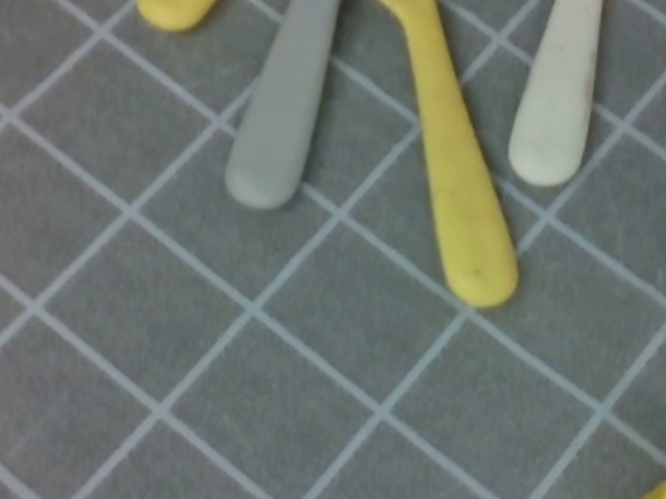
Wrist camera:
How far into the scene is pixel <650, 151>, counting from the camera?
That's 34.2 cm.
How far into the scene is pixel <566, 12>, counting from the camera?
That's 35.4 cm.
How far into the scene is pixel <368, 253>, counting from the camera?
That's 33.1 cm.
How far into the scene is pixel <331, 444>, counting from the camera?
That's 31.1 cm.
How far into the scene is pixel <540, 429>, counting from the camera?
That's 31.1 cm.
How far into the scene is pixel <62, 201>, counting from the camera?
That's 33.8 cm.
